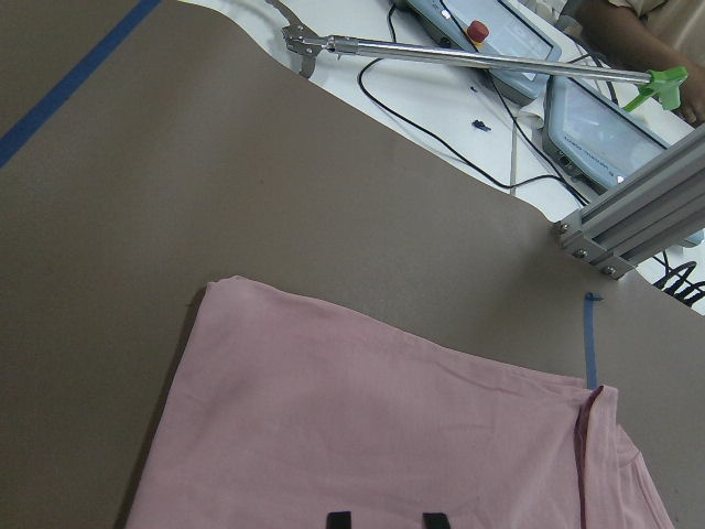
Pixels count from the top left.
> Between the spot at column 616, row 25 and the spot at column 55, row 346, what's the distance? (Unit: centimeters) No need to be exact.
127 centimetres
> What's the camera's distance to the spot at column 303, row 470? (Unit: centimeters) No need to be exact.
25 centimetres
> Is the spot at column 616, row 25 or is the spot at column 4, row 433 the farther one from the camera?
The spot at column 616, row 25
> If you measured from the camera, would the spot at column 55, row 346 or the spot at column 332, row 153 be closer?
The spot at column 55, row 346
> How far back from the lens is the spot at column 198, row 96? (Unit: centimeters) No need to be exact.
34 centimetres
